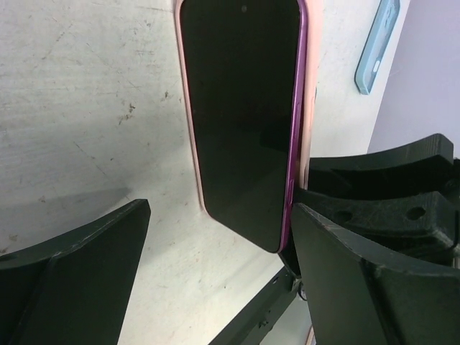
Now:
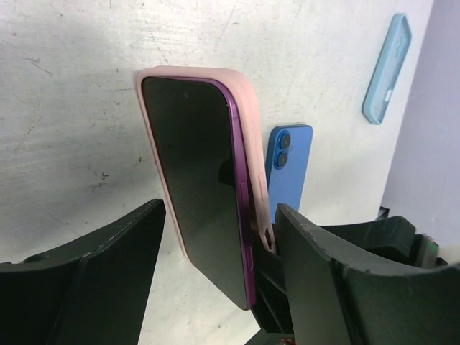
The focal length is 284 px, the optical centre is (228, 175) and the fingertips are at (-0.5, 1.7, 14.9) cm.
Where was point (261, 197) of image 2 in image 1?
[309, 127]
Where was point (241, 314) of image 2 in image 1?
[243, 276]
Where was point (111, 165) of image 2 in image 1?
[139, 96]
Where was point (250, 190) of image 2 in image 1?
[302, 116]
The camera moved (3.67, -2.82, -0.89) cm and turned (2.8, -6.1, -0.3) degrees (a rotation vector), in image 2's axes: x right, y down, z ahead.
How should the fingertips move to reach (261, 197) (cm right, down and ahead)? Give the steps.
Same point in image 1: (309, 127)
Lens distortion: small
Without the rotation = (309, 127) rotated by (-2.8, 6.1, 0.3) degrees = (342, 140)
Parallax in x = 342 − 261 = 81 px
Pixels from centre = 342 − 228 = 114 px
Depth = (focal length × move right − pixels from centre × move ahead) ÷ parallax = (284 × 3.67 − 114 × (-0.89)) ÷ 81 = (1042.28 − (-101.46)) ÷ 81 = 1143.74 ÷ 81 = 14.1 cm
Right of the camera = (x − centre x) × depth ÷ focal length = (261 − 228) × 14.1 ÷ 284 = 1.6 cm
Down from the camera = (y − centre y) × depth ÷ focal length = (197 − 175) × 14.1 ÷ 284 = 1.1 cm
Offset = (right, down, depth) − fingertips = (1.6, 1.1, 14.1) − (-0.5, 1.7, 14.9) = (2.1, -0.6, -0.8) cm
Between the fingers? maybe
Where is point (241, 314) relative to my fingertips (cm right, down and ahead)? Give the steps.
Same point in image 1: (243, 276)
Lens distortion: small
Without the rotation = (243, 276) rotated by (-2.8, 6.1, 0.3) degrees = (274, 293)
Parallax in x = 274 − 241 = 33 px
Pixels from centre = 274 − 228 = 46 px
Depth = (focal length × move right − pixels from centre × move ahead) ÷ parallax = (284 × 3.67 − 46 × (-0.89)) ÷ 33 = (1042.28 − (-40.94)) ÷ 33 = 1083.22 ÷ 33 = 32.8 cm
Right of the camera = (x − centre x) × depth ÷ focal length = (241 − 228) × 32.8 ÷ 284 = 1.5 cm
Down from the camera = (y − centre y) × depth ÷ focal length = (314 − 175) × 32.8 ÷ 284 = 16.1 cm
Offset = (right, down, depth) − fingertips = (1.5, 16.1, 32.8) − (-0.5, 1.7, 14.9) = (2.0, 14.4, 17.9) cm
Between the fingers? no
